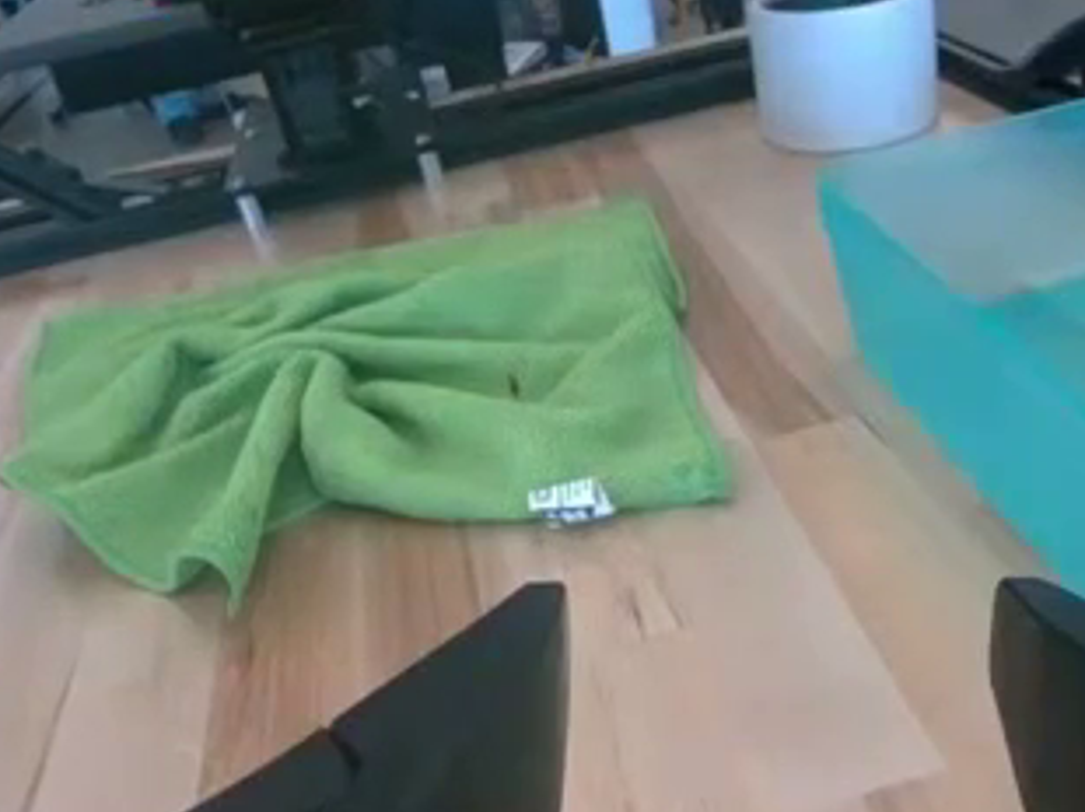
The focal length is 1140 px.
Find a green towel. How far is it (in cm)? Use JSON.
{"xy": [446, 372], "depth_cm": 45.5}
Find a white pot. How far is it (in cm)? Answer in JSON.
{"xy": [845, 57], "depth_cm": 58.3}
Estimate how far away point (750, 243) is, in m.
0.525
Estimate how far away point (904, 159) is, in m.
0.409
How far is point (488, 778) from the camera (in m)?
0.075
